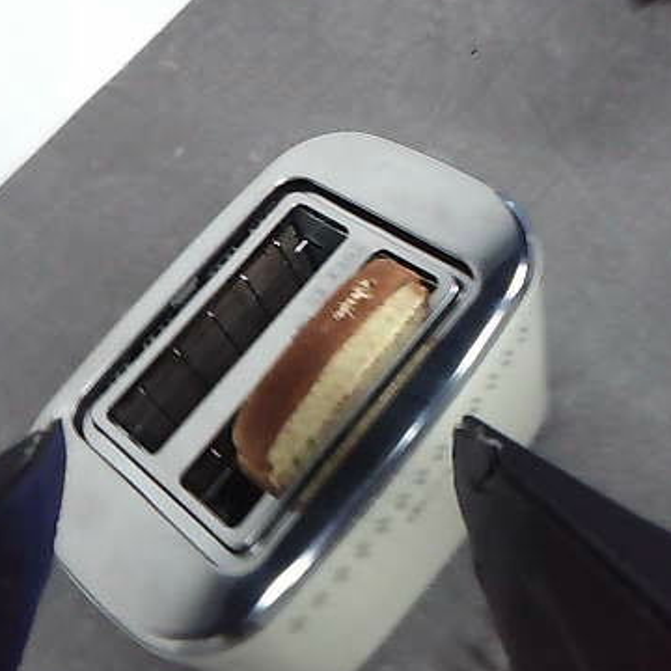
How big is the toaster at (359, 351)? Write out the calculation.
Real size ≈ 24.7 cm
Endpoints: (125, 628), (495, 192)
Size in the image = sqrt((495 - 125)^2 + (628 - 192)^2) = 572 px
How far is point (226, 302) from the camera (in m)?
0.423
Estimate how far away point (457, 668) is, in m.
0.454
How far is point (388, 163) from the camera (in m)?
0.418
